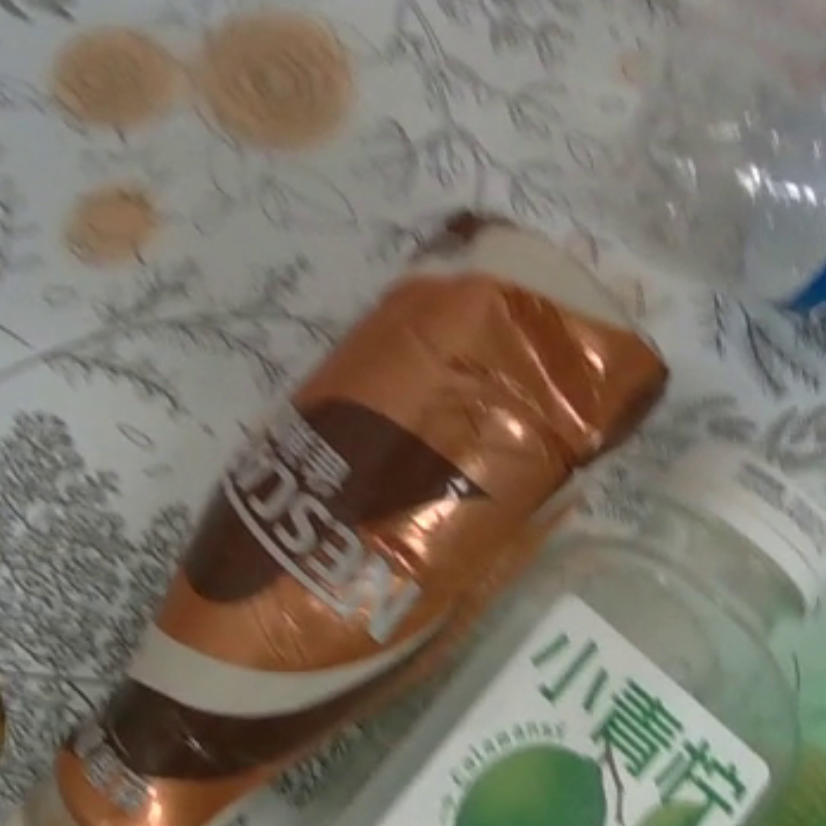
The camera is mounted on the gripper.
### If the lime-labelled bottle seen at (639, 767) is going to bump into the copper-labelled bottle seen at (380, 518) by moving sideways, it has to move which way in the picture, left or right?
left

### Would sliding the lime-labelled bottle seen at (639, 767) rightward in the image start closing the horizontal gap to the copper-labelled bottle seen at (380, 518)?
no

